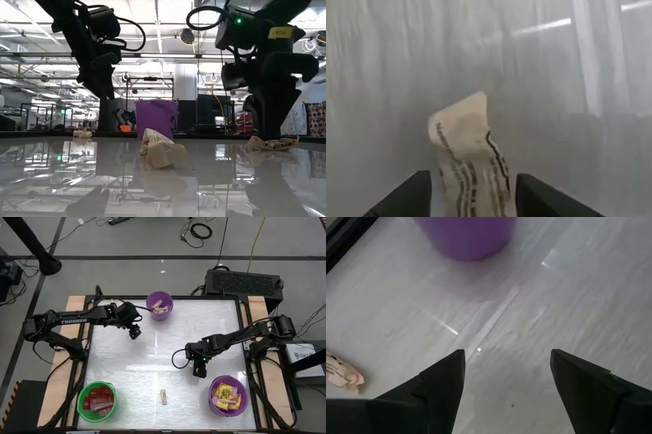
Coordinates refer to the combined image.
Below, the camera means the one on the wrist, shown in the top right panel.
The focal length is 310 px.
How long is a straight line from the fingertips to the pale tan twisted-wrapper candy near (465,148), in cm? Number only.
1.3
